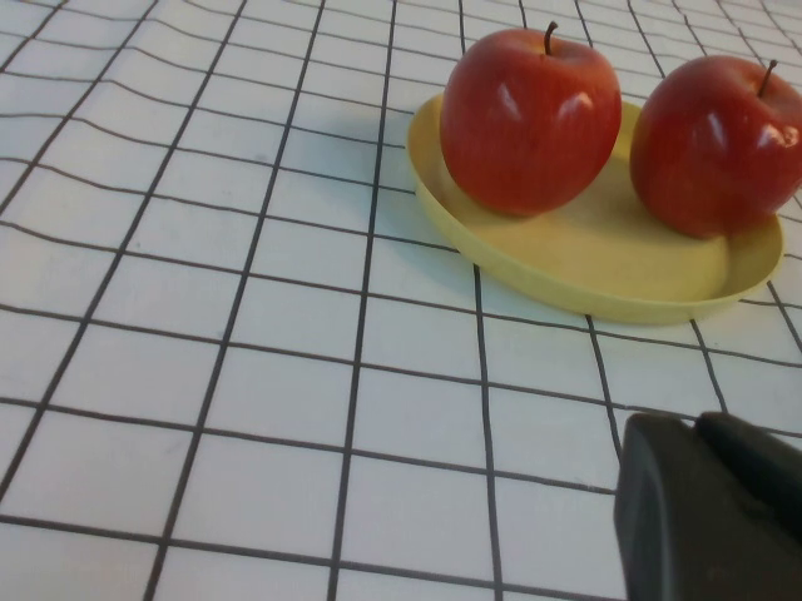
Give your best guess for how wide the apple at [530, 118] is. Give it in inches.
3.0 inches.
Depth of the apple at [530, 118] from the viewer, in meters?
0.309 meters.
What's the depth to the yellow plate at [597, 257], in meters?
0.352 meters.
